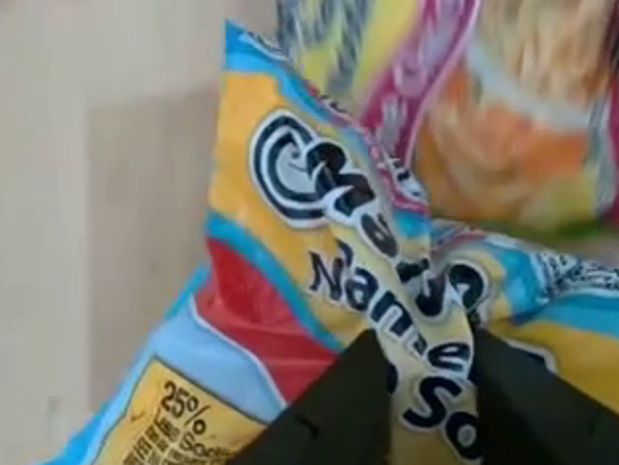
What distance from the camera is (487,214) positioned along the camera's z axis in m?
0.165

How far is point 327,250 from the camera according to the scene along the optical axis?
0.366ft

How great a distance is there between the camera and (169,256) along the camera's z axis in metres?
0.205

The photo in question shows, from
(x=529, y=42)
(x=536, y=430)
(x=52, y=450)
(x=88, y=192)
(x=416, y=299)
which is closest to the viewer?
(x=536, y=430)

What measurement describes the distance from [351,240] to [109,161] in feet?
0.447

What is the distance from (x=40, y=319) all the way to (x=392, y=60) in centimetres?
13.4

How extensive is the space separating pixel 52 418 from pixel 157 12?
0.473 feet

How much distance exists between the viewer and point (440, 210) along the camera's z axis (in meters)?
0.169

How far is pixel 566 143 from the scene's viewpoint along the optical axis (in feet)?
0.520

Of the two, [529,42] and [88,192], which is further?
[88,192]

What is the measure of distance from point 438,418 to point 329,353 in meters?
0.024

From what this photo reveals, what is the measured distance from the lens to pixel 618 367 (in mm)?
99

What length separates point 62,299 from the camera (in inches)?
8.14

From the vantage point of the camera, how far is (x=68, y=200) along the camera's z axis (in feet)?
0.718

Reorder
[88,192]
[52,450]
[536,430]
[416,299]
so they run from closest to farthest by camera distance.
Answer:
[536,430], [416,299], [52,450], [88,192]

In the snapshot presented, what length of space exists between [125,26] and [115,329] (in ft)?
0.369

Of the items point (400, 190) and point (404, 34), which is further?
point (404, 34)

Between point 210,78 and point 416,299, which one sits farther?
point 210,78

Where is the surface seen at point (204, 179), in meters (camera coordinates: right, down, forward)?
(-0.034, -0.017, 0.212)

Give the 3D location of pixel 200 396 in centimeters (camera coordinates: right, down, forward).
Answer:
(-2.0, 3.0, 11.9)

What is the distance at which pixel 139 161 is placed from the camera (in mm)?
219

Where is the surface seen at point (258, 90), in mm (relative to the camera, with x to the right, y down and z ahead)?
(-9, -27, 121)
